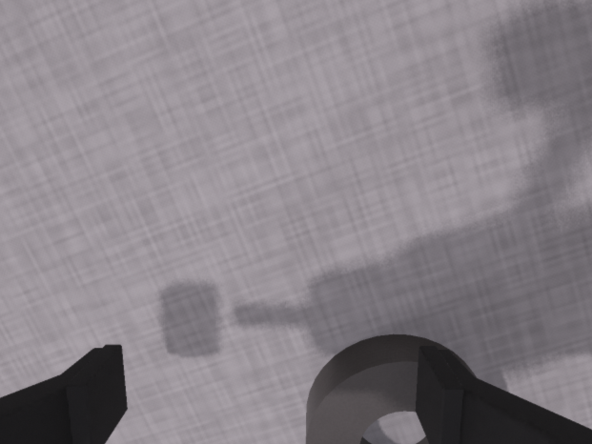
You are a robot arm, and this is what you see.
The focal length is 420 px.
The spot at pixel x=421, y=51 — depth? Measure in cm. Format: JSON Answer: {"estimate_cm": 13.6}
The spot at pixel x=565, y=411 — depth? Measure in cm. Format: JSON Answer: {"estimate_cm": 16.3}
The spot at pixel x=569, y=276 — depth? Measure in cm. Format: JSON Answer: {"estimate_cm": 15.1}
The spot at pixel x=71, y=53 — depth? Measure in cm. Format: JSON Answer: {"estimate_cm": 14.0}
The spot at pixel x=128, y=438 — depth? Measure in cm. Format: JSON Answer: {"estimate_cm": 17.3}
